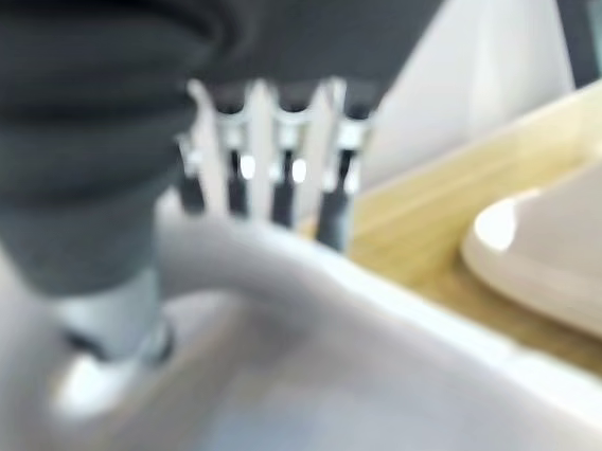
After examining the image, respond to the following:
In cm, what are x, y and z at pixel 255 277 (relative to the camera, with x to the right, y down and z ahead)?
(-1.7, 2.0, 12.6)

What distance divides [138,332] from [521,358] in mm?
129

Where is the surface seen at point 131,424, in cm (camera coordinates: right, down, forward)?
(-6.4, 7.6, 11.9)

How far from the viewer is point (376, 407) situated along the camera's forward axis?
0.416ft

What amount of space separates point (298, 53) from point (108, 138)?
47 millimetres

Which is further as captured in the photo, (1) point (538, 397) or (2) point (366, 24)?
(1) point (538, 397)

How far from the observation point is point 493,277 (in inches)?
8.18

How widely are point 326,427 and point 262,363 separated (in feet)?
0.111

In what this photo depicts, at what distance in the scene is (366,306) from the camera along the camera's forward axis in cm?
13.2

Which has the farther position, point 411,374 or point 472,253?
point 472,253

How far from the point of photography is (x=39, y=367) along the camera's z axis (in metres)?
0.100

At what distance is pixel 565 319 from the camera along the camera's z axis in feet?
0.586

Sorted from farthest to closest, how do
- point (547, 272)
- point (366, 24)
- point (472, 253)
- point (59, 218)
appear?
point (472, 253)
point (547, 272)
point (366, 24)
point (59, 218)

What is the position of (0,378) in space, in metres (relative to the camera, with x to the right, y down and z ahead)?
(-0.099, 0.051, 0.100)

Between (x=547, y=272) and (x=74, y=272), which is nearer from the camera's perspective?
(x=74, y=272)

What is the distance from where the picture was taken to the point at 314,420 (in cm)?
12.5

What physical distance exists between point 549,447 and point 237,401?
0.347 feet

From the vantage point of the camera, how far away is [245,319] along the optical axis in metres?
0.141

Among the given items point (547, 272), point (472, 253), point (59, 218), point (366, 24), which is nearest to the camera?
point (59, 218)

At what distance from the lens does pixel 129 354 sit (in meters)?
0.097

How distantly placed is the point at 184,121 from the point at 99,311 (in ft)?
0.175

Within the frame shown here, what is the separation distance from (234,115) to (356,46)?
5.1cm

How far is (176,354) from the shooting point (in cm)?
13.4
